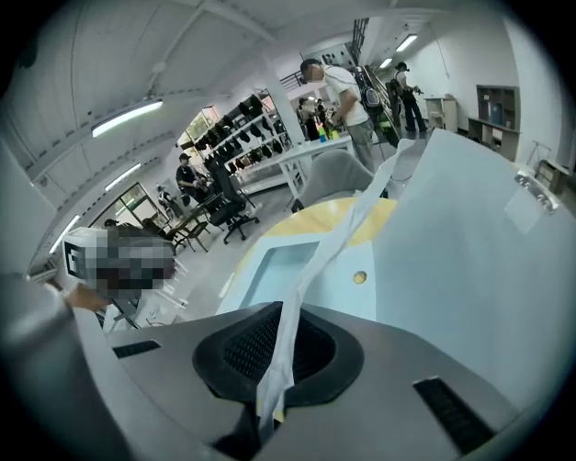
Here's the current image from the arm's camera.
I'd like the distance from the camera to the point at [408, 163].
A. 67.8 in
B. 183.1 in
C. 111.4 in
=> A.
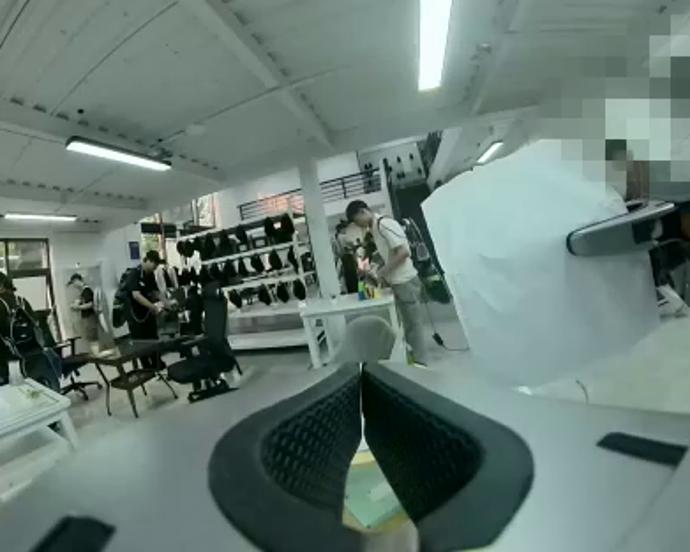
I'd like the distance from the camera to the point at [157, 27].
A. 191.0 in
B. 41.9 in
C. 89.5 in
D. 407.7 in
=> B.
